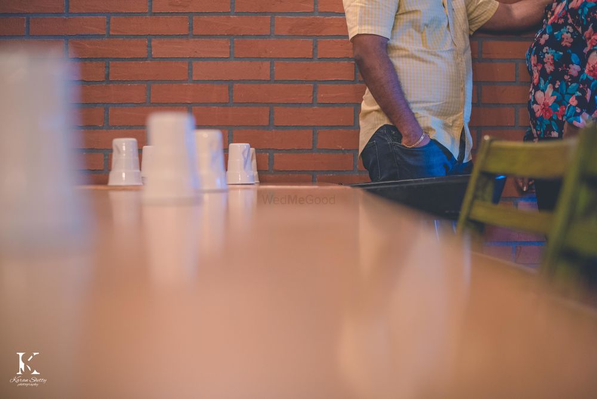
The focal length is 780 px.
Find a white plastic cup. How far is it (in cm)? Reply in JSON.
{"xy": [172, 158], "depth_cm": 124.4}
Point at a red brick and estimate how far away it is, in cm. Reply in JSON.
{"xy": [273, 93], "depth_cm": 228.9}
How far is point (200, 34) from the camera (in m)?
2.266
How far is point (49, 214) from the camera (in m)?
1.044
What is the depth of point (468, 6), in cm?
222.8
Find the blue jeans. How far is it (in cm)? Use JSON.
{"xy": [408, 159], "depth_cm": 206.0}
